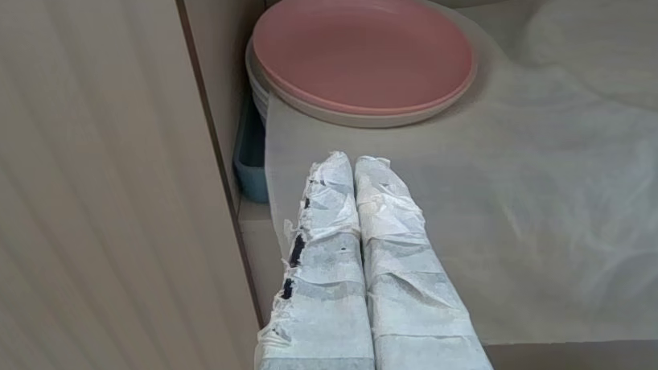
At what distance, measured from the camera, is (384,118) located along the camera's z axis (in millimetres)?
407

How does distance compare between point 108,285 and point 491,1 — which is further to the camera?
point 491,1

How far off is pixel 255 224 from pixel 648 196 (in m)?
0.316

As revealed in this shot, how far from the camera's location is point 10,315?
1.581 feet

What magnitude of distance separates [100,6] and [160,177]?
12.6 cm

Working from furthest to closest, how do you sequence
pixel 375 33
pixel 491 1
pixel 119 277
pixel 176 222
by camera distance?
pixel 491 1 > pixel 375 33 > pixel 119 277 > pixel 176 222

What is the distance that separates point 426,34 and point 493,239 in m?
0.206

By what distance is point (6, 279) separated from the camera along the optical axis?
44.6 centimetres

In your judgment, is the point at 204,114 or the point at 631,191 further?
the point at 631,191

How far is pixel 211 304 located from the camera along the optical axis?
474 mm

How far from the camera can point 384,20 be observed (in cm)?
51.9

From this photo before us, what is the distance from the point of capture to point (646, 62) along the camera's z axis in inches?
18.56

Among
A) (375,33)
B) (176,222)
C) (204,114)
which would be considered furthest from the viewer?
(375,33)

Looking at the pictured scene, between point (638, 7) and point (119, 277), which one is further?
point (638, 7)

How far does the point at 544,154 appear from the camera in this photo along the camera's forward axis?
41.3 cm

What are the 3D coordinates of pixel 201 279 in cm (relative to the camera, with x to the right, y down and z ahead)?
(-11.3, 8.4, 45.1)

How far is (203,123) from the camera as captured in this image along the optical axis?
1.123ft

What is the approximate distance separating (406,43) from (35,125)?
329mm

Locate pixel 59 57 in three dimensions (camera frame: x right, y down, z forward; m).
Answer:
(-0.162, -0.077, 0.309)

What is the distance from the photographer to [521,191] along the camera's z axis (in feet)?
1.357

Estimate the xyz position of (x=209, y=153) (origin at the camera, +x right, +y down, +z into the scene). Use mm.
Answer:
(-83, -22, 359)

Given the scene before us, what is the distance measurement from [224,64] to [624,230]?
1.148 ft

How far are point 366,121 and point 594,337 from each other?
31.9 centimetres
